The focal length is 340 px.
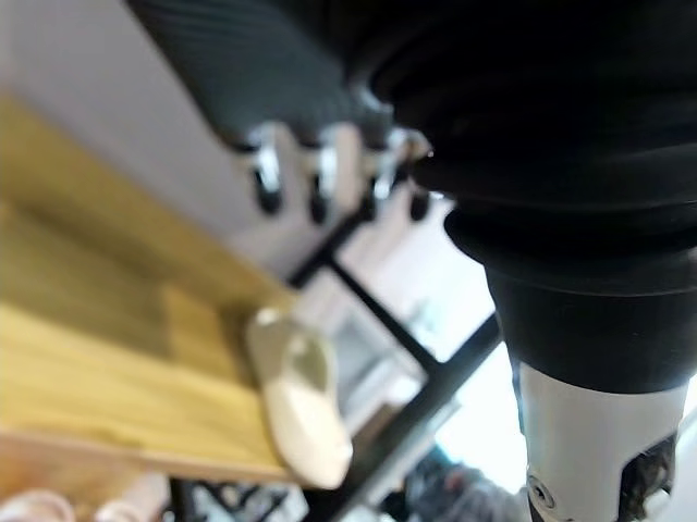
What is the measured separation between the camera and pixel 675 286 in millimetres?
61

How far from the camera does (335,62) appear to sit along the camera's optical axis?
0.255 feet

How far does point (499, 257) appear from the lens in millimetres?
73

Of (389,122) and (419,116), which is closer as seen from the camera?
(419,116)

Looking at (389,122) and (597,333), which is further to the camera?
(389,122)

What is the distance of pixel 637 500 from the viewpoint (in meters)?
0.10

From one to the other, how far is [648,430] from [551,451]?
0.084ft

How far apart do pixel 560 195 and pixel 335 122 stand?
8.0 centimetres

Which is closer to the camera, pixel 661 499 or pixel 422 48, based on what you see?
pixel 422 48

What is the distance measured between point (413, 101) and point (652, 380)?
82mm

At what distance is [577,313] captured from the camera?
0.252 feet

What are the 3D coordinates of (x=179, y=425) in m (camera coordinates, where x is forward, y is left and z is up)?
(0.279, 0.144, -0.119)

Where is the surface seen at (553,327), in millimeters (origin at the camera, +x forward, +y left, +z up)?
(82, -47, -11)

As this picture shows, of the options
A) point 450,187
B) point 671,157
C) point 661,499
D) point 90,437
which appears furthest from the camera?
point 90,437

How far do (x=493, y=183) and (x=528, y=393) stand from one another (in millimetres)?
68

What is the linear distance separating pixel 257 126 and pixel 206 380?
0.31 m

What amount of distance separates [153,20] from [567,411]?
0.14 m

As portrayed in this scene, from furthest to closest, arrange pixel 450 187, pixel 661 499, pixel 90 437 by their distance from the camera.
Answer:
pixel 90 437 > pixel 661 499 > pixel 450 187

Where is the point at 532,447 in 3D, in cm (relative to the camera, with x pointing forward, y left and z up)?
(10.8, -5.5, -5.3)

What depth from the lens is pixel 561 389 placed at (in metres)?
0.09

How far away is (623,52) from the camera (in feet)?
0.15

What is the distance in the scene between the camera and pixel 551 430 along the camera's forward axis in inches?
3.85

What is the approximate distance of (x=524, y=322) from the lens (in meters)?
0.09
